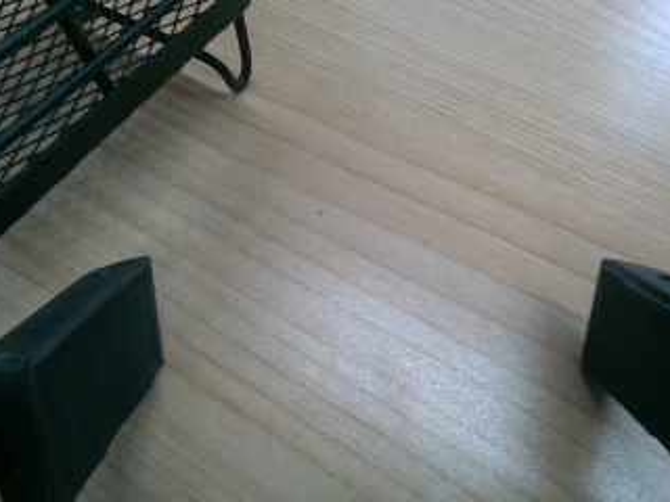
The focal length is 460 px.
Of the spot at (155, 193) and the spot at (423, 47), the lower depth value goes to the spot at (155, 193).
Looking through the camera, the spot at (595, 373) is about 9 centimeters away.
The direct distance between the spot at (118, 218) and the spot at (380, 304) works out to 7 centimeters.
